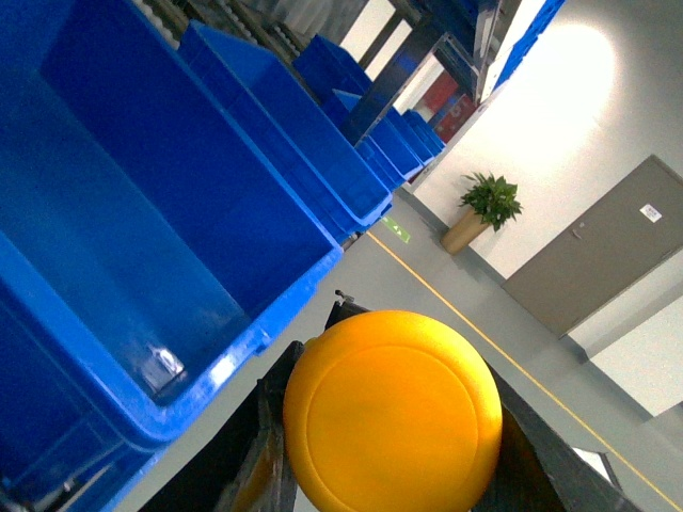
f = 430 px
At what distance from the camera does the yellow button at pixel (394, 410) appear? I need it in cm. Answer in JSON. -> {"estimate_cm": 7.0}
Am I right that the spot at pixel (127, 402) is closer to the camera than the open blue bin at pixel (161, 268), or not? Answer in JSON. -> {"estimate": true}
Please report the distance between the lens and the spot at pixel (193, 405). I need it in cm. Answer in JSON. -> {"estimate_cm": 23.0}
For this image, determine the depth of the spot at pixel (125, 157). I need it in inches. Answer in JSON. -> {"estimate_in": 21.4}
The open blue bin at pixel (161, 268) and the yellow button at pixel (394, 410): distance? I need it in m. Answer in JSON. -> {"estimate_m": 0.504}
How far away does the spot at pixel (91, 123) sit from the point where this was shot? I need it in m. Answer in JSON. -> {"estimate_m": 0.534}
